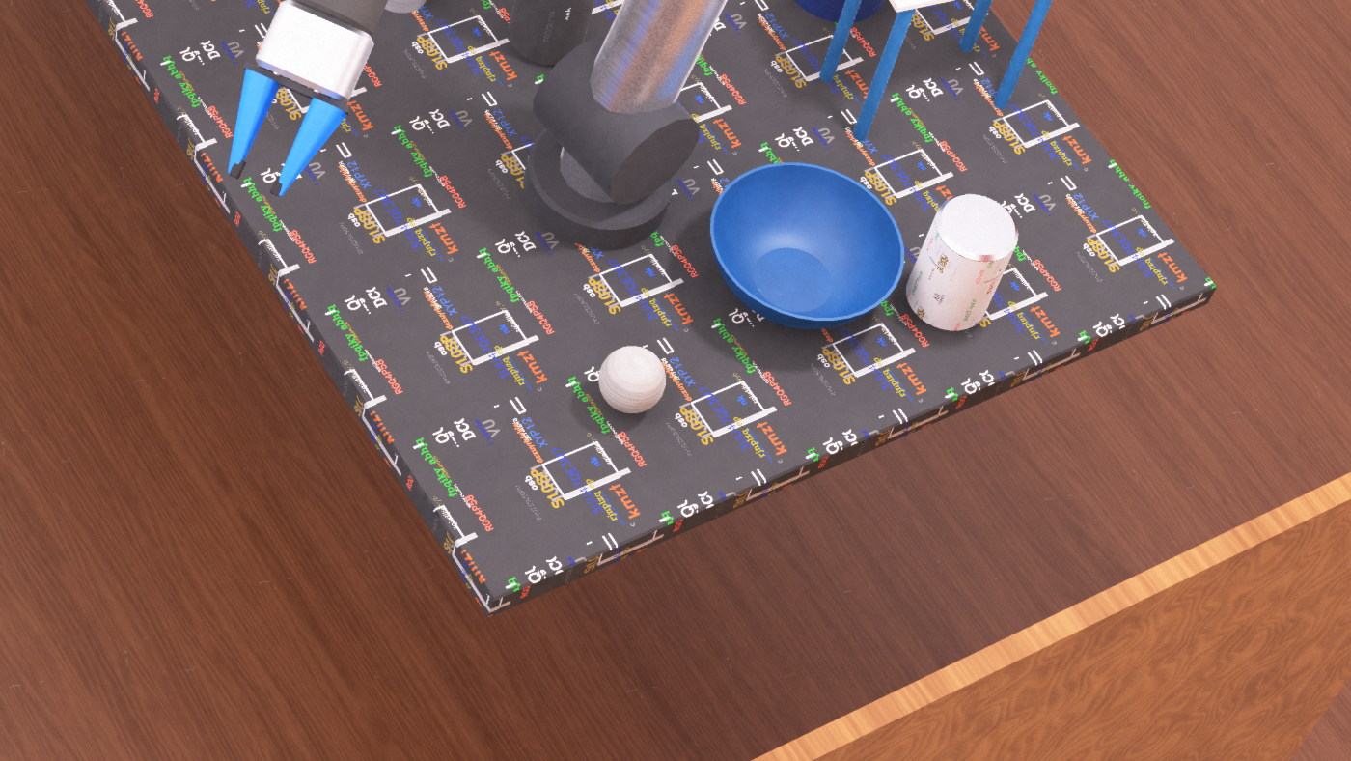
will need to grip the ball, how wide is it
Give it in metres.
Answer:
About 0.06 metres.
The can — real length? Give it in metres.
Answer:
About 0.13 metres.
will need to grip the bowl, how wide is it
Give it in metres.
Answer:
About 0.17 metres.
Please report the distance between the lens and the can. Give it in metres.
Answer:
About 2.78 metres.
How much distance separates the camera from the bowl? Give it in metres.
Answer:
About 2.88 metres.
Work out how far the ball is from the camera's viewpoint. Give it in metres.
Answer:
About 2.70 metres.
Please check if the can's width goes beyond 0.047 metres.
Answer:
Yes.
